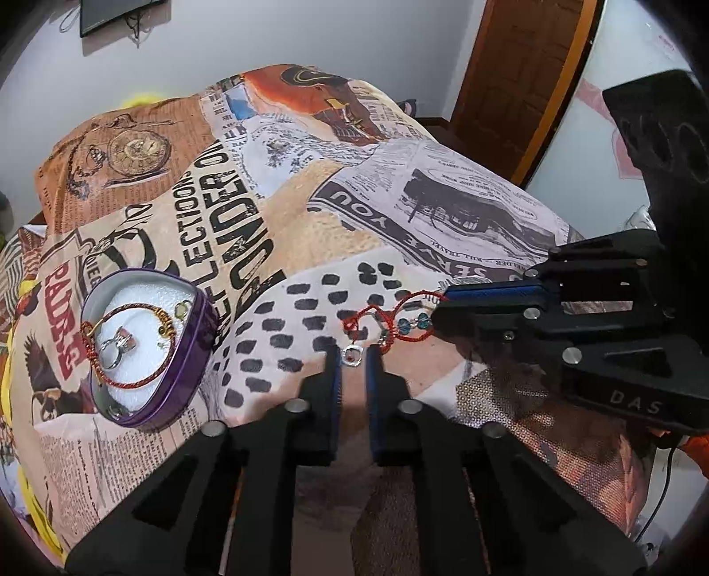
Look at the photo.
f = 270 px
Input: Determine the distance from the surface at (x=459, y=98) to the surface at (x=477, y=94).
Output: 181mm
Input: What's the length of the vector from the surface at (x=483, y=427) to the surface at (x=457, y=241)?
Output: 167mm
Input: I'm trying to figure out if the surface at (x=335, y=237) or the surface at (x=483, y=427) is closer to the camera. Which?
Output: the surface at (x=483, y=427)
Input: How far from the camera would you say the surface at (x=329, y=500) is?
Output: 84mm
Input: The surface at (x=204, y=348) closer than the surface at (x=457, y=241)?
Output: yep
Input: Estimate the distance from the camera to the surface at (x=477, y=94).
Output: 1465mm
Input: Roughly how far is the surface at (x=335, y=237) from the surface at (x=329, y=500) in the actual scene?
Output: 138mm
